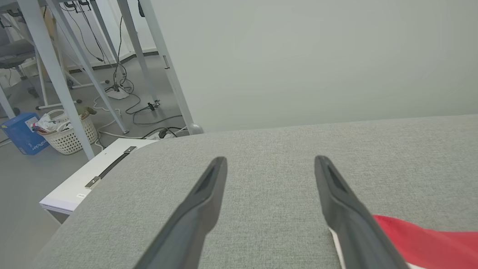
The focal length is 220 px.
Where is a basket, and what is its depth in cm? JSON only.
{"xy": [62, 140], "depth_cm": 112.5}
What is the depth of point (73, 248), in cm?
26.4
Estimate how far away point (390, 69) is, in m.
0.532
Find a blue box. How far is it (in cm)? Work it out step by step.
Pixel: (30, 142)
Edge pixels: (16, 116), (37, 153)
Size in pixels = sqrt((37 - 16)^2 + (153 - 116)^2) = 43 px
True size ≈ 22.4 cm
Depth = focal length * true size / size in pixels = 220 * 22.4 / 43 = 114.6 cm
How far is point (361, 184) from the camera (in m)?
0.265
